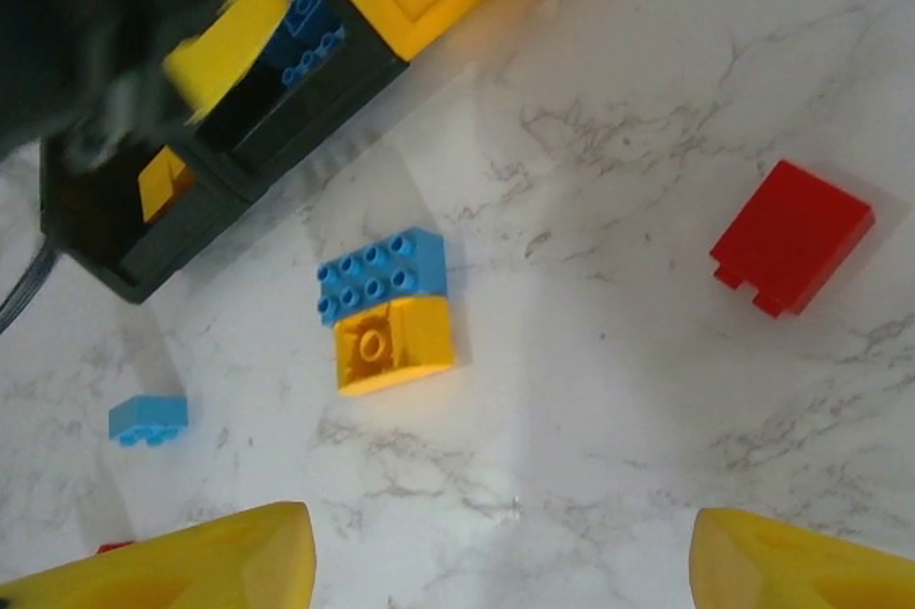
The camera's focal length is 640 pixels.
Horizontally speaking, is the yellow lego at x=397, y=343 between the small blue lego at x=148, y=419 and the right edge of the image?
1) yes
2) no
1
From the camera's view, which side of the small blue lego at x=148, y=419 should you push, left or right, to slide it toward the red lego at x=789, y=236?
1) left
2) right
1
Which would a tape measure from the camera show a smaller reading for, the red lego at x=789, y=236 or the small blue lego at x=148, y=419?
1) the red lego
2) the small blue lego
1
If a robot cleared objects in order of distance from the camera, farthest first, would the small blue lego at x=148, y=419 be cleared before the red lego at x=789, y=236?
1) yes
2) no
1
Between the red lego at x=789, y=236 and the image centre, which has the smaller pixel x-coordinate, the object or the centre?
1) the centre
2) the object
1
